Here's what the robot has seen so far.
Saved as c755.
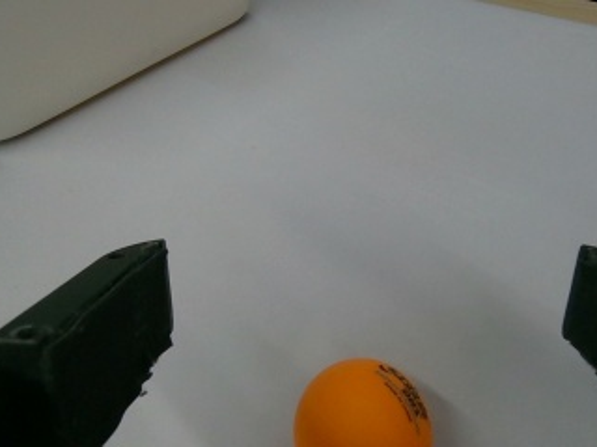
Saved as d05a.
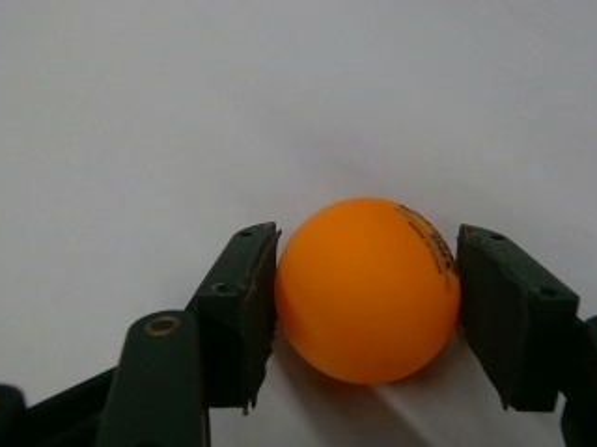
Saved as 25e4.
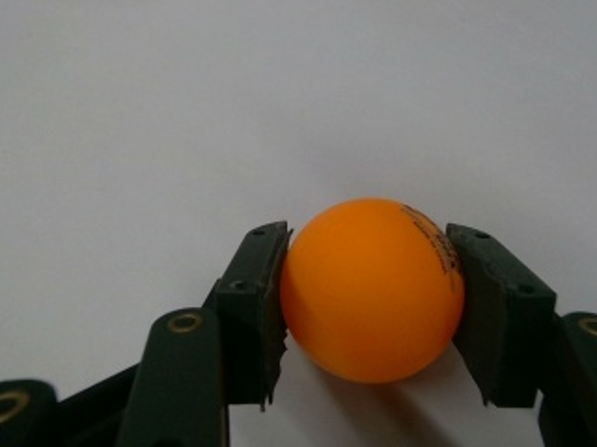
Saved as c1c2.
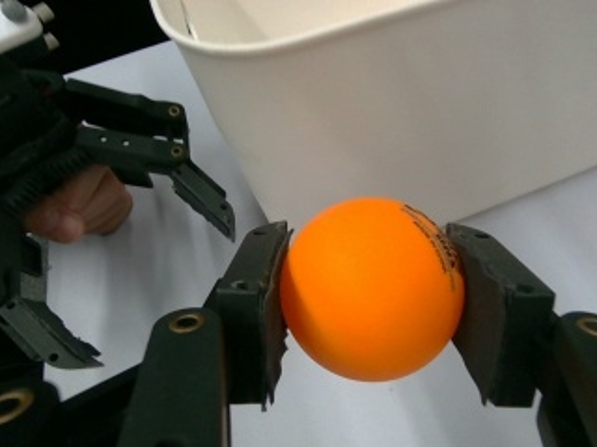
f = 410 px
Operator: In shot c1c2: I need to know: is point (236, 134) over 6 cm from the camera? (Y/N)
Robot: Y
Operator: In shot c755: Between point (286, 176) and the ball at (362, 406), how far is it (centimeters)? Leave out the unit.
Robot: 13.7
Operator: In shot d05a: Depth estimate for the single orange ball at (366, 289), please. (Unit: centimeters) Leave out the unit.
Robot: 6.9
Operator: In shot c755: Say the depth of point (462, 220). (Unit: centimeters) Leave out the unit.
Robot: 18.3
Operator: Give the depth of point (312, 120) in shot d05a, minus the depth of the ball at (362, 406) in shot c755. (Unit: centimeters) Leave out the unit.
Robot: 3.2
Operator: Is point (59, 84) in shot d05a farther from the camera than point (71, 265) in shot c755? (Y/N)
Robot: N
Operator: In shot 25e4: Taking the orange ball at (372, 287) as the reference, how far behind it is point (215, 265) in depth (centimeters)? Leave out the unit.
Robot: 6.3
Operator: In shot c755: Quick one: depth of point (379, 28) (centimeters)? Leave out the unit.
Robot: 31.2
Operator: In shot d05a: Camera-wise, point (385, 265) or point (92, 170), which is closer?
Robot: point (385, 265)
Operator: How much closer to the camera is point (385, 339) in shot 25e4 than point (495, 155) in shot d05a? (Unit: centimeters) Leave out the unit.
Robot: 6.1
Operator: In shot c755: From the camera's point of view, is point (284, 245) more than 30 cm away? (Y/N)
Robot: N
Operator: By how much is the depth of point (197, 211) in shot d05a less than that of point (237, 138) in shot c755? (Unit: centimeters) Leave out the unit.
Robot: 12.1
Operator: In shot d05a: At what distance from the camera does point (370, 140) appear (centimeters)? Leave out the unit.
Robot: 13.3
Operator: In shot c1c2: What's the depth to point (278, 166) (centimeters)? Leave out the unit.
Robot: 15.5
